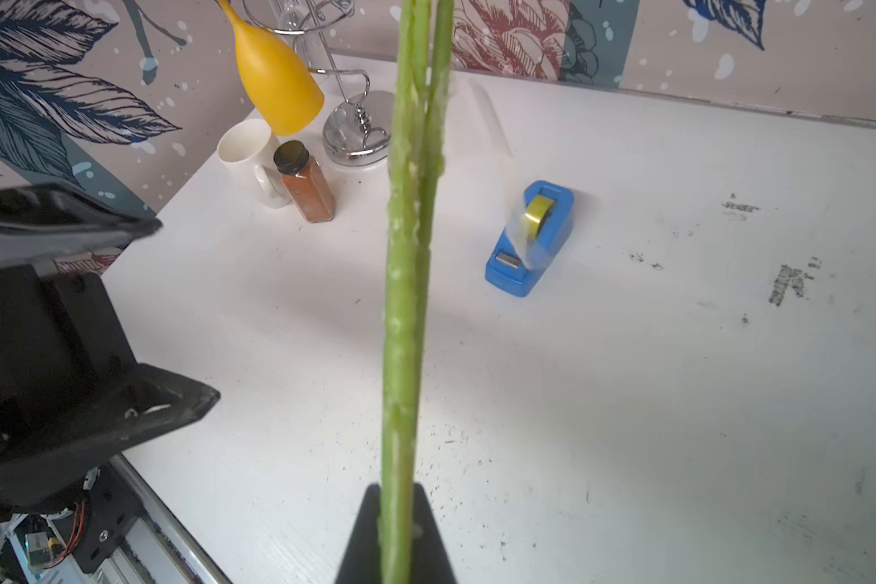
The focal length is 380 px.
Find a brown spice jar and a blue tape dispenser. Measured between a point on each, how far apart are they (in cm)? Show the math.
Brown spice jar: at (302, 175), depth ≈ 47.3 cm
Blue tape dispenser: at (547, 216), depth ≈ 40.3 cm
Difference across the image ≈ 28.7 cm
Depth difference = 47.3 - 40.3 = 7.0 cm
Distance = √(difference across the image² + depth difference²) = √(28.7² + 7.0²) = 29.5 cm
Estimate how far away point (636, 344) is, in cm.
36.7
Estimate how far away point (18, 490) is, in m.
0.144
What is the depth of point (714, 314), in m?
0.362
